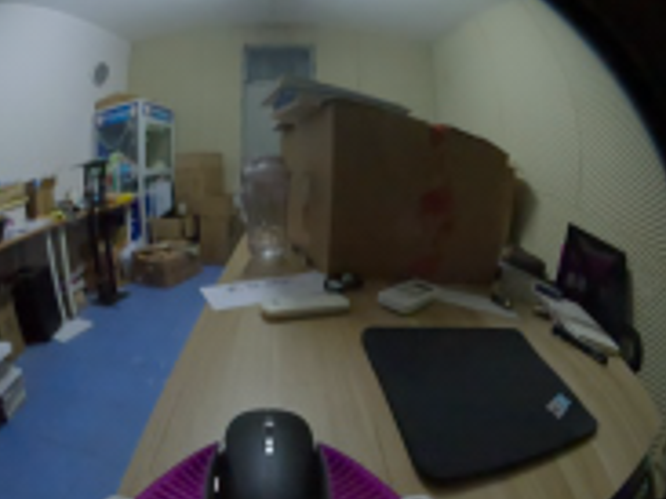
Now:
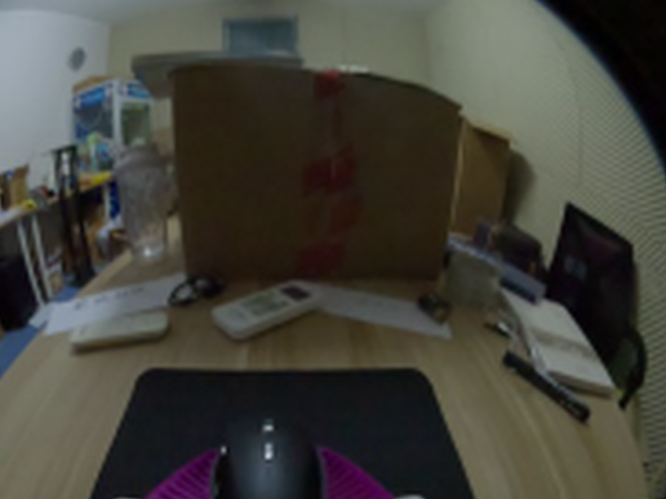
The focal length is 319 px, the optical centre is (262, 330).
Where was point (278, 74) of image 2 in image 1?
[407, 122]
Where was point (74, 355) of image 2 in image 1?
[272, 323]
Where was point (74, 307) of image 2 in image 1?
[227, 290]
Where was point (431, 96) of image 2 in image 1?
[493, 148]
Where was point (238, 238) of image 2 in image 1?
[373, 244]
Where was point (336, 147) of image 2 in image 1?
[441, 182]
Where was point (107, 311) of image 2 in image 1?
[271, 293]
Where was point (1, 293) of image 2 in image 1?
[26, 304]
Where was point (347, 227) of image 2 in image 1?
[443, 242]
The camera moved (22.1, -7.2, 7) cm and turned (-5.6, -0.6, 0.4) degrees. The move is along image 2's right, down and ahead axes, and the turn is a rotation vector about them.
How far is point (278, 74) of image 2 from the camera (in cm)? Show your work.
Match in image 1: (407, 122)
Lens distortion: too large to triangulate
Depth by eye ≈ 29.1 cm
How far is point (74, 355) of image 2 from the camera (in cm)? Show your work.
Match in image 1: (272, 323)
Lens distortion: too large to triangulate
Depth by eye ≈ 30.6 cm
